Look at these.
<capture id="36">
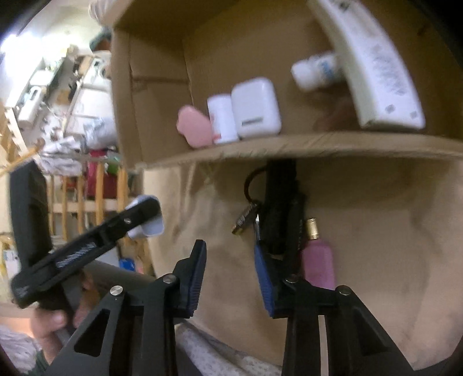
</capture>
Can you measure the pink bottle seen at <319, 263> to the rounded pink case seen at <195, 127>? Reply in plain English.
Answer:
About 6.6 in.
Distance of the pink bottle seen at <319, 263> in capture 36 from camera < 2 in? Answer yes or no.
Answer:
no
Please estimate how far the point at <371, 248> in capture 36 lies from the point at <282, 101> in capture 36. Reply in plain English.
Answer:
I get 5.3 in.
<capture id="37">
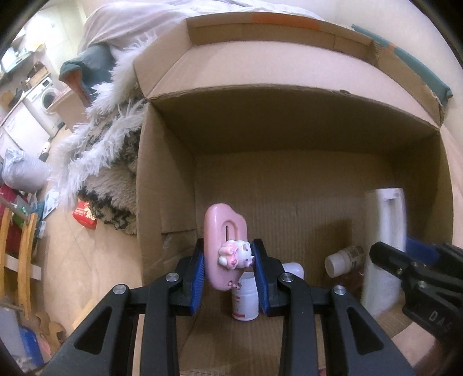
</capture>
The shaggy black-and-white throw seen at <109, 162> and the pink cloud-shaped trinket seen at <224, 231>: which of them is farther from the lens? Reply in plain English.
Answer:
The shaggy black-and-white throw, it's more distant.
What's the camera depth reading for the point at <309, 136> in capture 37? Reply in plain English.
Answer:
The camera is 5.7 in from the point at <309, 136> in capture 37.
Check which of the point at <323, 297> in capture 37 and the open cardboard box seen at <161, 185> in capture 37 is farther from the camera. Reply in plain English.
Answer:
Looks like the open cardboard box seen at <161, 185> in capture 37.
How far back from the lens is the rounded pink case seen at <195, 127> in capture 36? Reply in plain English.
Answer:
Approximately 6.8 in.
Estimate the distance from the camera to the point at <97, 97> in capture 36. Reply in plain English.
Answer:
Approximately 66.6 in.
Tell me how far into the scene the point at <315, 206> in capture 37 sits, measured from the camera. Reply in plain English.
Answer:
Close to 6.9 in.
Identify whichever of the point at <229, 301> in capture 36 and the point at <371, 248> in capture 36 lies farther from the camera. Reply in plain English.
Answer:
That would be the point at <229, 301> in capture 36.
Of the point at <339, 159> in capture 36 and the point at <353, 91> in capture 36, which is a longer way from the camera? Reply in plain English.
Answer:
That would be the point at <339, 159> in capture 36.
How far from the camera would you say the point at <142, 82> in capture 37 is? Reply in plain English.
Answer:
Estimated at 3.3 in.
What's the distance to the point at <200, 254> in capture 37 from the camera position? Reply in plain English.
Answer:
The depth is 3.9 in.
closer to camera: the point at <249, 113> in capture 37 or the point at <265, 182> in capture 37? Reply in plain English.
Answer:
The point at <249, 113> in capture 37, I think.
